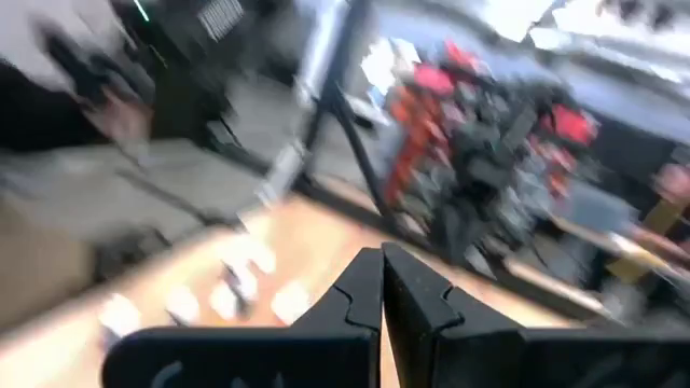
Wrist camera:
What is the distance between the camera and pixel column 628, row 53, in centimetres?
362.8 centimetres

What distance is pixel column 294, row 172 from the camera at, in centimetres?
72.4 centimetres

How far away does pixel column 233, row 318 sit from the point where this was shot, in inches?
14.3 inches

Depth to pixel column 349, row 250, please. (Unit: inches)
23.4 inches

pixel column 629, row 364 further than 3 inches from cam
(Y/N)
N

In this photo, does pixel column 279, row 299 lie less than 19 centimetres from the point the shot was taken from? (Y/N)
N

